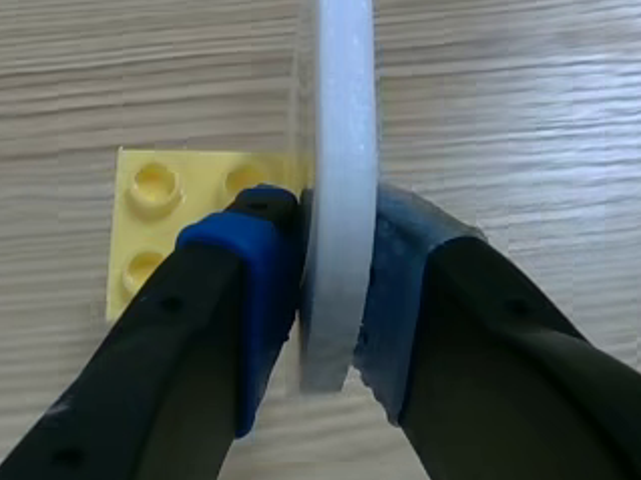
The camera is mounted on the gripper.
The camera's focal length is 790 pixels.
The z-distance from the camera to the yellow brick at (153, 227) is 15.6cm.
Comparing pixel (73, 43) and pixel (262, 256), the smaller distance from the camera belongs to pixel (262, 256).
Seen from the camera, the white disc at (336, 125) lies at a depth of 9.5cm.
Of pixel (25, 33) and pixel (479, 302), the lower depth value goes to pixel (479, 302).
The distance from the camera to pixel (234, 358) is 10.0cm.
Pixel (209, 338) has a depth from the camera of 8.7cm.
